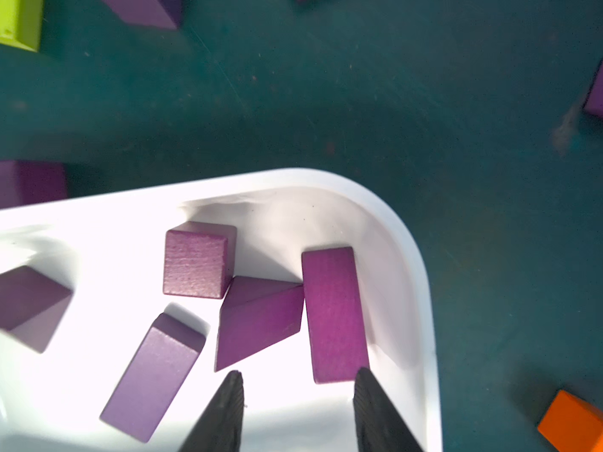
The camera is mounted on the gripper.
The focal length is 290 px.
With the gripper camera view in mind, would the purple brick located at x=146, y=390 be wider than 68 millimeters? Return a boolean.
=> False
quick one: does the wooden block located at x=589, y=438 move right or left to get to the purple brick located at x=146, y=390?
=> Left.
